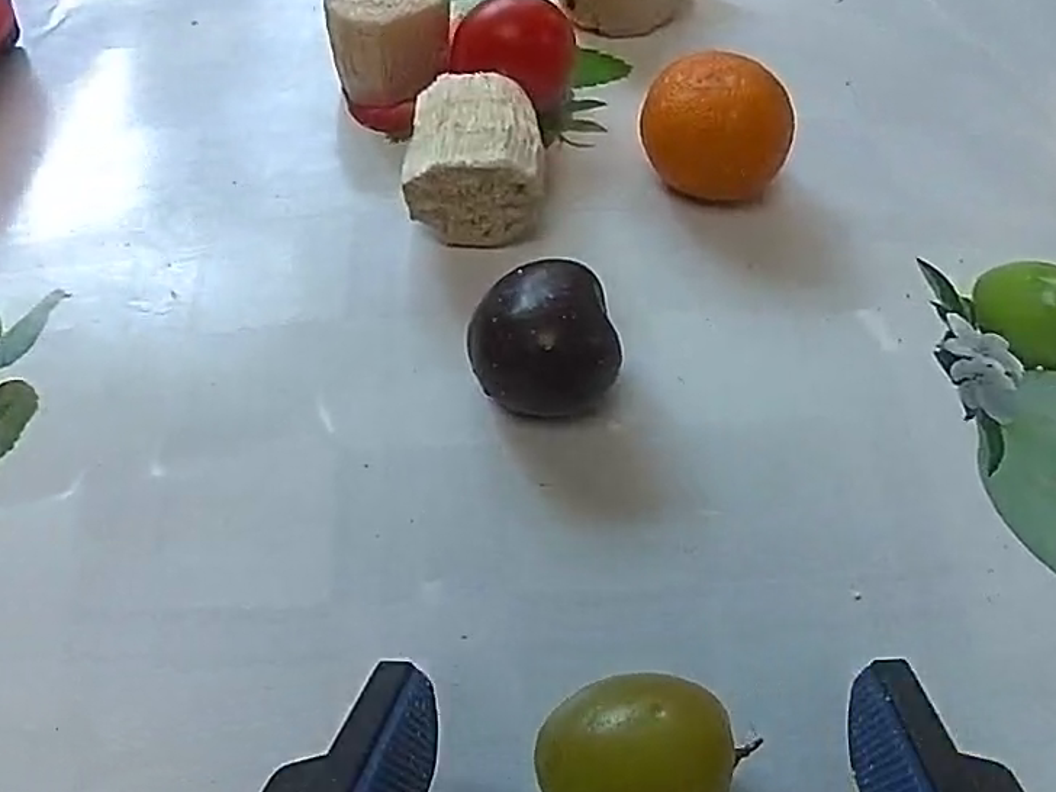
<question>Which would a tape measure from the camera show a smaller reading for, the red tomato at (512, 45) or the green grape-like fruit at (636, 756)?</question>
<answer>The green grape-like fruit.</answer>
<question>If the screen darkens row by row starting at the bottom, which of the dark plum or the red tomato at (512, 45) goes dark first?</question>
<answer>The dark plum.</answer>
